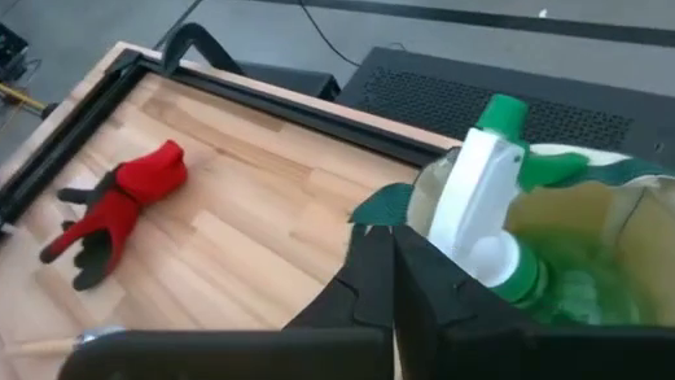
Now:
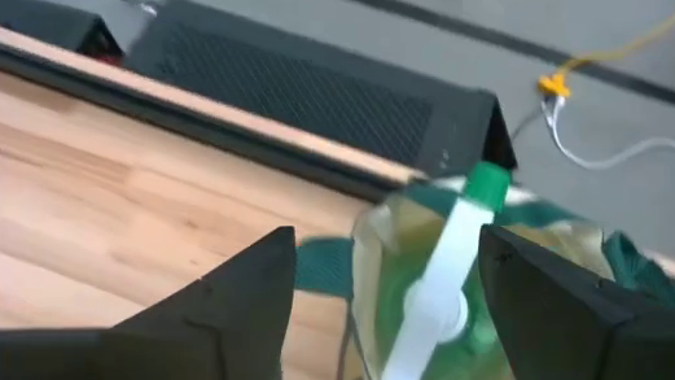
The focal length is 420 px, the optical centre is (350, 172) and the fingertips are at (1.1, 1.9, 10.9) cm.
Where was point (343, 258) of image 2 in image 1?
[401, 199]
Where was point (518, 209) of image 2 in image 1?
[602, 169]
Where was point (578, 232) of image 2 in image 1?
[667, 188]
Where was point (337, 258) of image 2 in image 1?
[394, 199]
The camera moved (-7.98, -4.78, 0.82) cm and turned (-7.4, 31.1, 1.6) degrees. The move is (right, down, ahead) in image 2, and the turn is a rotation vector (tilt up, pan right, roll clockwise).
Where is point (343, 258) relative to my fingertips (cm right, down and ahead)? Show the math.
Match in image 1: (401, 199)
Lens distortion: small
Without the rotation = (401, 199) rotated by (7.4, -31.1, -1.6) degrees = (161, 145)
Parallax in x = 161 − 343 = -182 px
Pixels from centre = 161 − 350 = -189 px
Depth = (focal length × move right − pixels from centre × move ahead) / parallax = (420 × (-7.98) − (-189) × 0.82) / (-182) = (-3351.6 − (-154.98)) / (-182) = -3196.62 / (-182) = 17.6 cm
Right of the camera = (x − centre x) × depth / focal length = (343 − 350) × 17.6 / 420 = -0.3 cm
Down from the camera = (y − centre y) × depth / focal length = (258 − 172) × 17.6 / 420 = 3.6 cm
From the fingertips = (right, down, depth) − fingertips = (-0.3, 3.6, 17.6) − (1.1, 1.9, 10.9) = (-1.4, 1.7, 6.7) cm
Between the fingers? no
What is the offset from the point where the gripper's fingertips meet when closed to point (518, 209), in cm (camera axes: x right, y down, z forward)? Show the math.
Match in image 1: (602, 169)
Lens distortion: small
Without the rotation = (602, 169) rotated by (7.4, -31.1, -1.6) degrees = (349, 114)
Parallax in x = 349 − 518 = -169 px
Pixels from centre = 349 − 350 = -1 px
Depth = (focal length × move right − pixels from centre × move ahead) / parallax = (420 × (-7.98) − (-1) × 0.82) / (-169) = (-3351.6 − (-0.82)) / (-169) = -3350.78 / (-169) = 19.8 cm
Right of the camera = (x − centre x) × depth / focal length = (518 − 350) × 19.8 / 420 = 7.9 cm
Down from the camera = (y − centre y) × depth / focal length = (209 − 172) × 19.8 / 420 = 1.7 cm
From the fingertips = (right, down, depth) − fingertips = (7.9, 1.7, 19.8) − (1.1, 1.9, 10.9) = (6.8, -0.2, 8.9) cm
Between the fingers? no
